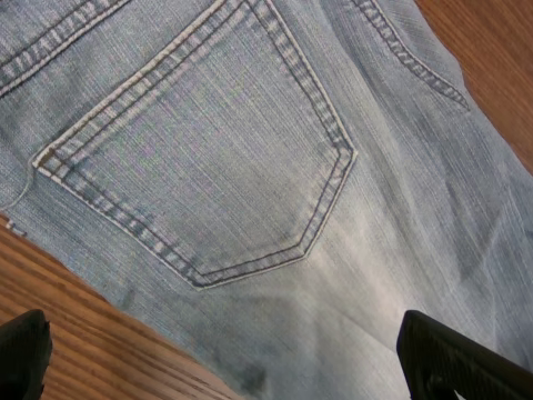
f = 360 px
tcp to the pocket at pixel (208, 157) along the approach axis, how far 12.6 cm.
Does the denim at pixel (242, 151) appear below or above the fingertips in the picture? Above.
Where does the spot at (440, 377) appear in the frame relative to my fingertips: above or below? Below.
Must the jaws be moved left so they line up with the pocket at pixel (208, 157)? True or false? True.
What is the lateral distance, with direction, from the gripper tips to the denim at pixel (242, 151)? 1.0 cm to the right.
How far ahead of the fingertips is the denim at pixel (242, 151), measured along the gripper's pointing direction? 13.3 cm.
